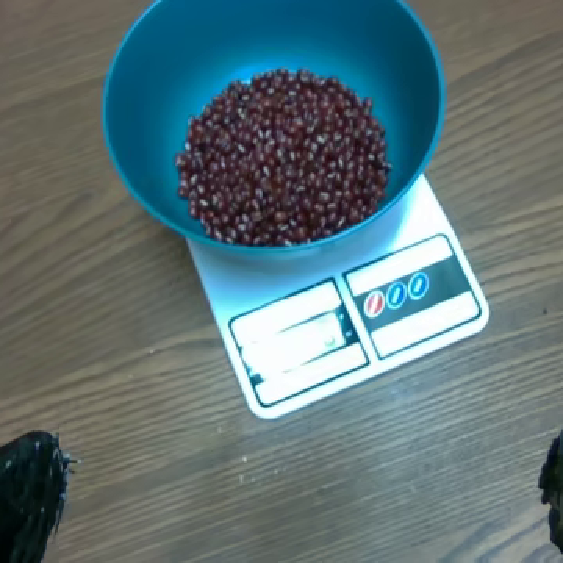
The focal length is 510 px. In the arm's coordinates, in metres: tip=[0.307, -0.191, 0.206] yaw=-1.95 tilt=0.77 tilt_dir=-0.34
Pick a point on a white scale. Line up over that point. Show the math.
White scale: pixel (329, 315)
Spot straight below the gripper: (318, 452)
Offset right in the image ≈ 0.006 m
Offset up in the image ≈ 0.078 m
Image right, in the arm's axes = (cos(yaw), sin(yaw)) = (cos(-1.95), sin(-1.95)) = (-0.370, -0.929)
Image up, in the arm's axes = (-sin(yaw), cos(yaw)) = (0.929, -0.370)
Move = offset right · image right + offset up · image up = 0.006 · (-0.370, -0.929) + 0.078 · (0.929, -0.370) = (0.070, -0.034) m
Goal = tip + move = (0.307, -0.191) + (0.070, -0.034) = (0.377, -0.225) m
Distance to move = √(0.070² + (-0.034)²) = 0.078 m
Lined up already (within 0.02 m)? 0.078 ≥ 0.02, so no
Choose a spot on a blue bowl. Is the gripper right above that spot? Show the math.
Blue bowl: pixel (200, 44)
Spot straight below the gripper: (318, 452)
Offset right in the image ≈ -0.069 m
Offset up in the image ≈ 0.224 m
Image right, in the arm's axes = (cos(yaw), sin(yaw)) = (cos(-1.95), sin(-1.95)) = (-0.370, -0.929)
Image up, in the arm's axes = (-sin(yaw), cos(yaw)) = (0.929, -0.370)
Move = offset right · image right + offset up · image up = -0.069 · (-0.370, -0.929) + 0.224 · (0.929, -0.370) = (0.234, -0.019) m
Goal = tip + move = (0.307, -0.191) + (0.234, -0.019) = (0.541, -0.210) m
Distance to move = √(0.234² + (-0.019)²) = 0.235 m
Lined up (within 0.02 m)? 0.235 ≥ 0.02, so no
